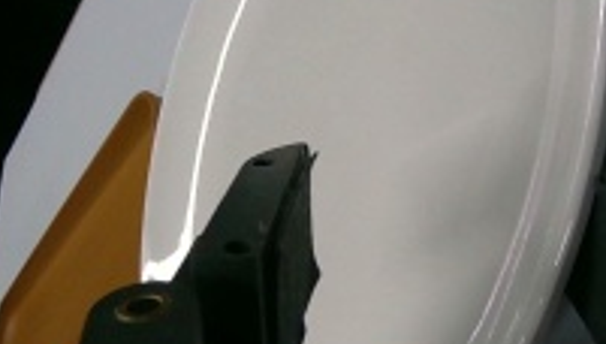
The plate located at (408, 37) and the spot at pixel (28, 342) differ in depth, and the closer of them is the plate located at (408, 37).
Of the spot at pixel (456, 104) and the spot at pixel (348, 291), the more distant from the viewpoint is the spot at pixel (348, 291).
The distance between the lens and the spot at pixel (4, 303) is 0.544 m.
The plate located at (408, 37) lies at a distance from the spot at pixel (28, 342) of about 0.421 m.
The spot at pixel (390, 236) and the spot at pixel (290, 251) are 0.066 m apart.
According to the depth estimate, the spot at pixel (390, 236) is 0.148 m from the camera.
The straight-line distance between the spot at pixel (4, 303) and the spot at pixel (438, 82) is 0.502 m.
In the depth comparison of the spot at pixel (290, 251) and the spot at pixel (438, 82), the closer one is the spot at pixel (290, 251).
